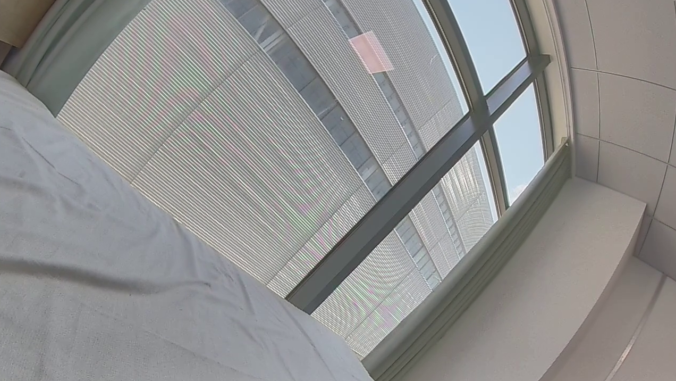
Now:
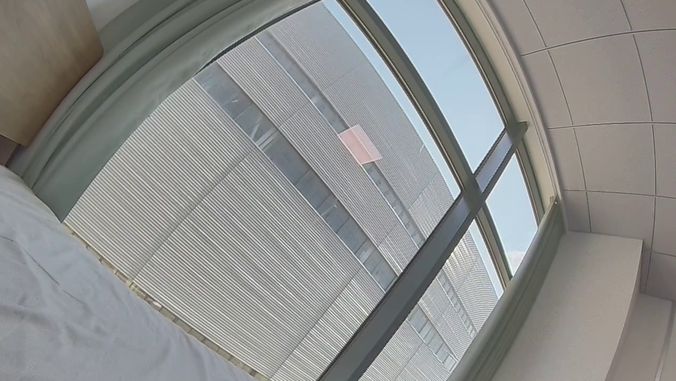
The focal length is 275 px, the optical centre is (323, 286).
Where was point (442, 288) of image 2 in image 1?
[438, 208]
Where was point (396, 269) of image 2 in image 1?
[392, 180]
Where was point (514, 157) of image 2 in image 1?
[531, 87]
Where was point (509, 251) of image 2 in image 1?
[509, 180]
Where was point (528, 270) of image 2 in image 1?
[526, 203]
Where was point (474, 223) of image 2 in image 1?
[478, 144]
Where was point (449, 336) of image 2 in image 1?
[437, 254]
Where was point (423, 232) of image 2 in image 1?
[426, 145]
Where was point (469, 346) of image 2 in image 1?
[455, 267]
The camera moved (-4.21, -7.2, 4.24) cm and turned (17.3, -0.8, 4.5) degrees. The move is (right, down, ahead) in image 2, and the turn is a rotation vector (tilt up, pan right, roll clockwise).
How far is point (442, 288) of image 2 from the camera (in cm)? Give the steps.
Match in image 1: (438, 208)
Lens distortion: too large to triangulate
Depth by eye: about 161.9 cm
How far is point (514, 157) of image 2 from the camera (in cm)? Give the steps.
Match in image 1: (531, 87)
Lens distortion: too large to triangulate
Depth by eye: about 190.1 cm
